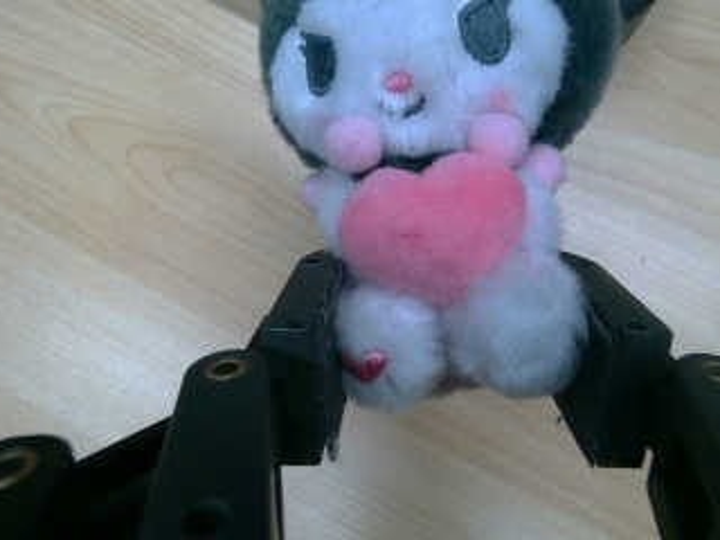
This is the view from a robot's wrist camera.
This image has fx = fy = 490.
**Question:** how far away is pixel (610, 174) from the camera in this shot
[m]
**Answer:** 0.199m

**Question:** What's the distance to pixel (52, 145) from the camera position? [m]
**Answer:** 0.227m

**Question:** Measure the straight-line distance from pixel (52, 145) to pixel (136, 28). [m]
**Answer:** 0.065m

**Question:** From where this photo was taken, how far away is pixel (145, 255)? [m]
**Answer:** 0.213m

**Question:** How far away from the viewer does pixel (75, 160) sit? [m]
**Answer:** 0.225m

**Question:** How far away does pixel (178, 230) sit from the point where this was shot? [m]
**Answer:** 0.214m

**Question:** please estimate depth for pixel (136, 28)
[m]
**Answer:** 0.234m

